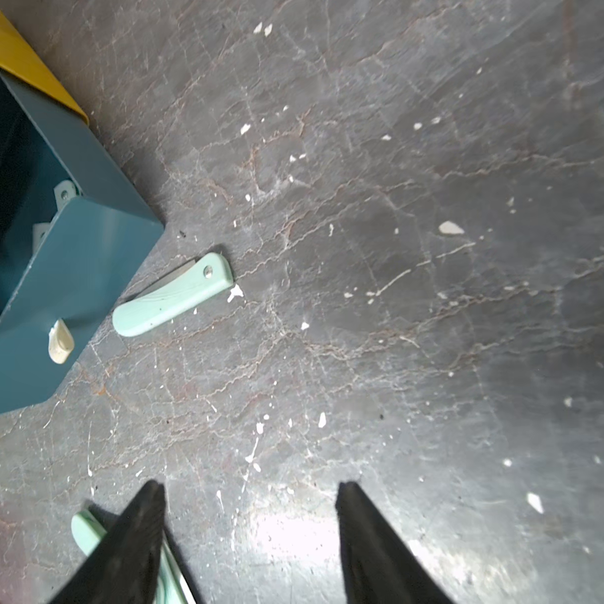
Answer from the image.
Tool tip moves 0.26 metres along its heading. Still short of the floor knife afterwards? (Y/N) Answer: N.
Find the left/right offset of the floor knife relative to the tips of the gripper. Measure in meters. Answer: 0.052 metres to the left.
